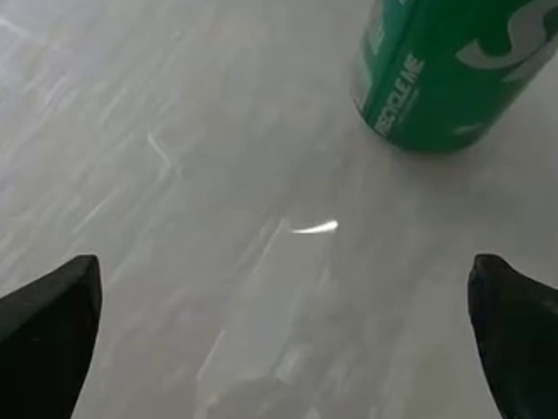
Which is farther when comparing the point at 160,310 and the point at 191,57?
the point at 191,57

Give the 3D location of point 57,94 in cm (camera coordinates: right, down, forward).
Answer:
(-10.4, -5.4, 24.6)

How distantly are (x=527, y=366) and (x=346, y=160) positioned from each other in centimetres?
16.0

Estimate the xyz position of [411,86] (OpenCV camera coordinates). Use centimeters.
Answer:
(4.9, -4.6, 20.4)

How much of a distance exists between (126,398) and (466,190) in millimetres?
164

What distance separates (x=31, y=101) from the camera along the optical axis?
24.4 centimetres

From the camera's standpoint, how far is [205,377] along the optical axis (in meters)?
0.208

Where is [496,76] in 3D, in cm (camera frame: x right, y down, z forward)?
(7.2, -4.5, 18.6)

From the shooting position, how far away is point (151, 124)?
9.59 inches

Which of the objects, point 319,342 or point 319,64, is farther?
point 319,64

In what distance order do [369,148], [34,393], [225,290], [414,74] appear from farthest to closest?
1. [369,148]
2. [225,290]
3. [414,74]
4. [34,393]

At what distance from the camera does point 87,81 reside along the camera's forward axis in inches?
9.82

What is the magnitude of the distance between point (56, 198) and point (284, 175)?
100 millimetres

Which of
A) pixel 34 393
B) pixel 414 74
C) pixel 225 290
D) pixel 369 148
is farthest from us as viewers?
pixel 369 148

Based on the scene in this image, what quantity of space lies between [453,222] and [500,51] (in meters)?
0.083

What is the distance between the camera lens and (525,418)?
0.300ft

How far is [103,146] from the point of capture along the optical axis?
0.783 feet

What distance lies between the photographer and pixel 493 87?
0.192m

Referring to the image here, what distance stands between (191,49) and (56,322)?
19.9cm

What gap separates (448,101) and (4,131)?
0.191m

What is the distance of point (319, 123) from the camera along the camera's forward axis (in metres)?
0.248

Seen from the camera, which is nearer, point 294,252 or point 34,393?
point 34,393

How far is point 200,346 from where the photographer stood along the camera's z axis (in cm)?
21.2
